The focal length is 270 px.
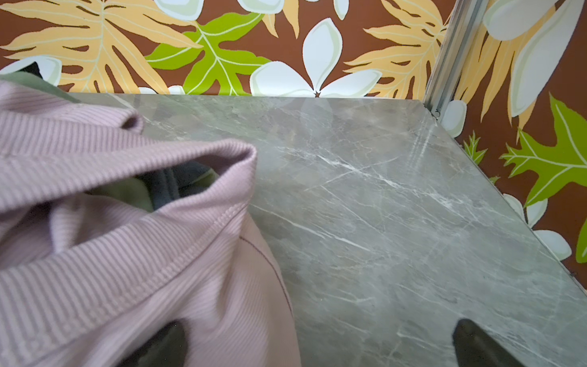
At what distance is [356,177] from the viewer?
0.305m

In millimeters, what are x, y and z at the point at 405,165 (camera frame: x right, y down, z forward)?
(140, -21, 322)

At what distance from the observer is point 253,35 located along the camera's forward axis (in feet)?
1.380

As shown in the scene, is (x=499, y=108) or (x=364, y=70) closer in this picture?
(x=499, y=108)

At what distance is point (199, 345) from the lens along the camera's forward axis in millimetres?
93

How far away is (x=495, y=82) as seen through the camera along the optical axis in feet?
1.202

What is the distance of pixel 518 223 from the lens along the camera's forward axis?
0.257 meters

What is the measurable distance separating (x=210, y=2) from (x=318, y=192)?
30.7 cm

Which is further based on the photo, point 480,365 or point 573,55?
point 573,55

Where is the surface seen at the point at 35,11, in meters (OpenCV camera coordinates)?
(-0.344, -0.218, 0.396)

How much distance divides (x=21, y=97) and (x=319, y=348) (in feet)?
0.634

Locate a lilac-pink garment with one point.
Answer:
(78, 254)

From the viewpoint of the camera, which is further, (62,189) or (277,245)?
(277,245)

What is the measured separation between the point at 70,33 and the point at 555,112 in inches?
25.18

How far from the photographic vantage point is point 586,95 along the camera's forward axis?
24.8 cm

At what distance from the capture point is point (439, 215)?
0.863 ft

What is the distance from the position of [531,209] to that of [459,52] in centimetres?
25.8

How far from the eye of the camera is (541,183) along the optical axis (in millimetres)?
301
